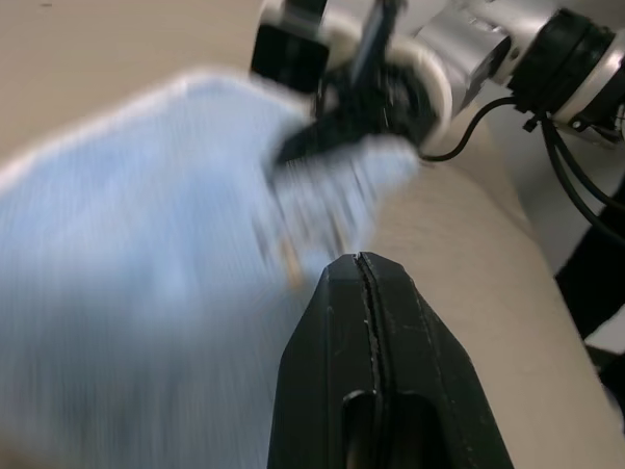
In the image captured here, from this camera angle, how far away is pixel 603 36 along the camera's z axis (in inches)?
9.86

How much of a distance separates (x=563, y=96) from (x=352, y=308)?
0.894ft

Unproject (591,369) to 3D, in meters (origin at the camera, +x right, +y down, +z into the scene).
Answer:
(0.148, 0.072, 0.213)

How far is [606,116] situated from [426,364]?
0.283 metres

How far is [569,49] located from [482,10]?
5.9 centimetres

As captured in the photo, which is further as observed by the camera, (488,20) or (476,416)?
(488,20)

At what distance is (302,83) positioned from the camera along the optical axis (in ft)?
0.720

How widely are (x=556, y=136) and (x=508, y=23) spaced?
0.100m

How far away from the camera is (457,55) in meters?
0.235

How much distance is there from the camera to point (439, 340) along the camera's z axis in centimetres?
6.7

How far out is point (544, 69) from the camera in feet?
0.852

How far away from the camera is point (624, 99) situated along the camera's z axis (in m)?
0.253

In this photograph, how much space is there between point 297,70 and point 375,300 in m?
0.176

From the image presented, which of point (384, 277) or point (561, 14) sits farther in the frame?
point (561, 14)

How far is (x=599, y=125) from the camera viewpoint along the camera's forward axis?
26.9 centimetres

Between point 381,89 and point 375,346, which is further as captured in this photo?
point 381,89

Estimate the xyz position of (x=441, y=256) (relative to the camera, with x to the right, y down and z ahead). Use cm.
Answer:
(7.9, 1.3, 24.9)

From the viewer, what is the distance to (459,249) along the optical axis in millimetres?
263

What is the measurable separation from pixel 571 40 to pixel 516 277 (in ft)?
0.499

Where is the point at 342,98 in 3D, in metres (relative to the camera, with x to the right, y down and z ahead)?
(0.014, -0.065, 0.195)

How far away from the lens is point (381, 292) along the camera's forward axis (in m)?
0.074
